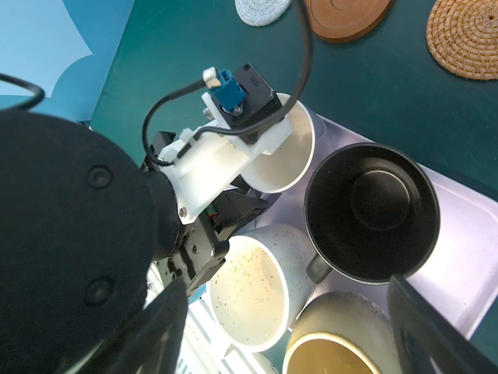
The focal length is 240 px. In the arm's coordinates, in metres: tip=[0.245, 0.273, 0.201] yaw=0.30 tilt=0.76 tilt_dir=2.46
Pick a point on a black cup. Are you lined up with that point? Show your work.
Black cup: pixel (372, 212)
Spot straight below the gripper: (355, 229)
Offset right in the picture ≈ 0.015 m
Offset up in the picture ≈ 0.015 m
Picture right, in the arm's axes = (cos(yaw), sin(yaw)) = (cos(0.30), sin(0.30)) = (0.955, 0.296)
Picture up, in the arm's axes = (-sin(yaw), cos(yaw)) = (-0.296, 0.955)
Move = offset right * picture right + offset up * picture up = 0.015 * (0.955, 0.296) + 0.015 * (-0.296, 0.955) = (0.010, 0.019) m
Goal = tip + move = (0.245, 0.273) + (0.010, 0.019) = (0.255, 0.292) m
Distance to move = sqrt(0.010^2 + 0.019^2) = 0.021 m
Lined up (within 0.02 m)? 0.021 >= 0.02, so no
